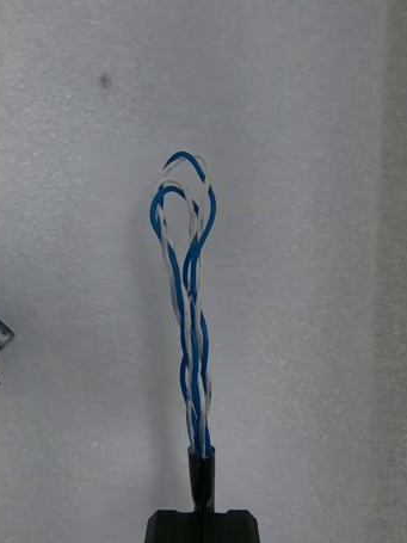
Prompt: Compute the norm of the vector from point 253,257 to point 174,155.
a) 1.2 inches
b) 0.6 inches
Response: a)

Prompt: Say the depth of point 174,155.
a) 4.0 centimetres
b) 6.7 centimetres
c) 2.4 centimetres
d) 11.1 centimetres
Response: d)

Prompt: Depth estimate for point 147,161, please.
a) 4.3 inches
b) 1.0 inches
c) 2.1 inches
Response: a)

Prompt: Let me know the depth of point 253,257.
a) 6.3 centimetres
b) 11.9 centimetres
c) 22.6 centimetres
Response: b)

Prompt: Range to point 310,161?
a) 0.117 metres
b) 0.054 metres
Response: a)

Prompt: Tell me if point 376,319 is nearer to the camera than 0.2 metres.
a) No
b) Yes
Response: b)

